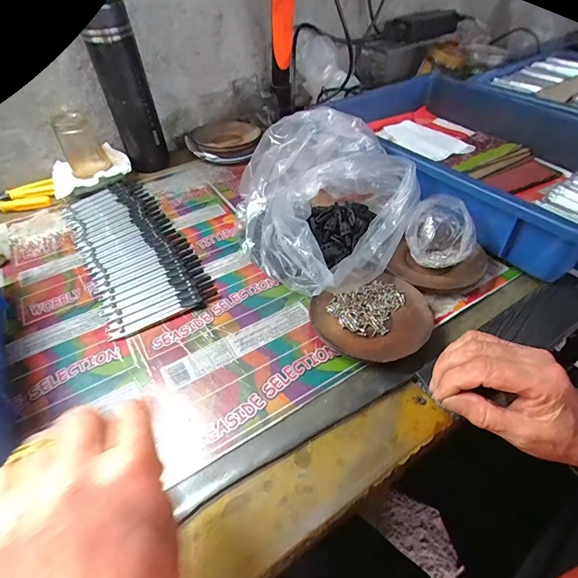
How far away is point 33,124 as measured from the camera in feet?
1.772

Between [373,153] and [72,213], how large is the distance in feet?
1.398

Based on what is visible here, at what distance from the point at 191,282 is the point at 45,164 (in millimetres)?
368

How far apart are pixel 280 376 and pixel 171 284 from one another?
0.556ft

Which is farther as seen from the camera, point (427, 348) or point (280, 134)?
point (280, 134)

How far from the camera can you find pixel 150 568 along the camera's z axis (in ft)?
0.461

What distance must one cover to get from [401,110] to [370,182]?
1.010 ft

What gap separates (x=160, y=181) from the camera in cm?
59.1

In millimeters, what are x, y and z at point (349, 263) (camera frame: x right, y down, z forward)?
(63, -27, 382)

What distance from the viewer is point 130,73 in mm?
514

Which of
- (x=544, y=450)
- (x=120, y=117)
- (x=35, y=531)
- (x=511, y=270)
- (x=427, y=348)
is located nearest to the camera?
(x=35, y=531)

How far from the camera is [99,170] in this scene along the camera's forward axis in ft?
1.844

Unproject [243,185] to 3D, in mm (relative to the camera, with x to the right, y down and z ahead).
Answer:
(-63, -142, 504)

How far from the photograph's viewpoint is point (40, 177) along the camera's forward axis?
581 mm

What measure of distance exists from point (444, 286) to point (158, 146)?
48.9 cm

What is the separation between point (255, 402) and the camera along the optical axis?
12.37 inches

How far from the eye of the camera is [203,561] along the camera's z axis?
0.776ft

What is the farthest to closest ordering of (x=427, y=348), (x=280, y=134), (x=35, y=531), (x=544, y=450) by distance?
1. (x=280, y=134)
2. (x=427, y=348)
3. (x=544, y=450)
4. (x=35, y=531)

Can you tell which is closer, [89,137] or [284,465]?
[284,465]

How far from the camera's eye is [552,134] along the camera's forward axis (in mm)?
511

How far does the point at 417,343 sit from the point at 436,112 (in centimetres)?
57.1

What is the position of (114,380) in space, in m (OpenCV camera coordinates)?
(-0.160, 0.084, 0.336)

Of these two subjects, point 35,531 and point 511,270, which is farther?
point 511,270
